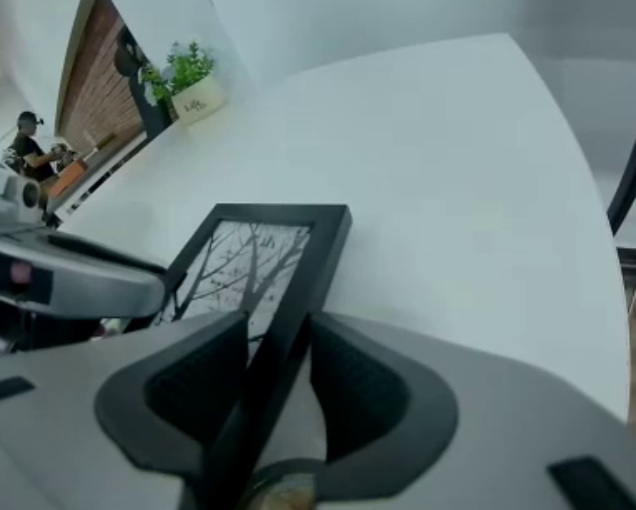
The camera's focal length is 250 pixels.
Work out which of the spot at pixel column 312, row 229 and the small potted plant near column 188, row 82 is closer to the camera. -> spot at pixel column 312, row 229
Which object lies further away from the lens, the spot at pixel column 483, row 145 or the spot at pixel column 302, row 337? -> spot at pixel column 483, row 145
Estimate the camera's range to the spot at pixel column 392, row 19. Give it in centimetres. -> 37.5
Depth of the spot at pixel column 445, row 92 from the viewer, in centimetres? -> 20.7
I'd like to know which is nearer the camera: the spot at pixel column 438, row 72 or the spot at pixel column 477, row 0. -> spot at pixel column 438, row 72
